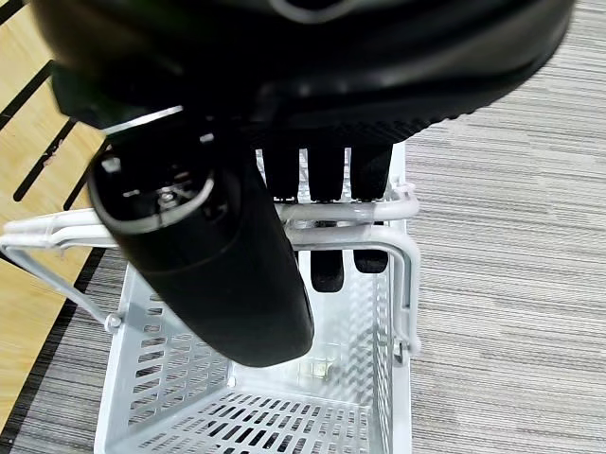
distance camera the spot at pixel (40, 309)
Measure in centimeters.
52.8 centimeters.
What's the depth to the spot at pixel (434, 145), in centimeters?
89.6 centimeters.
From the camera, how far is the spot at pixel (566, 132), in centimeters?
90.5 centimeters.
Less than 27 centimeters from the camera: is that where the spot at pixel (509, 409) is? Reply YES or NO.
NO.
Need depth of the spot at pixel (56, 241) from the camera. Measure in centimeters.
17.1 centimeters.
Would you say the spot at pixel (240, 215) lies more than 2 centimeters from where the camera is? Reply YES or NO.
YES.
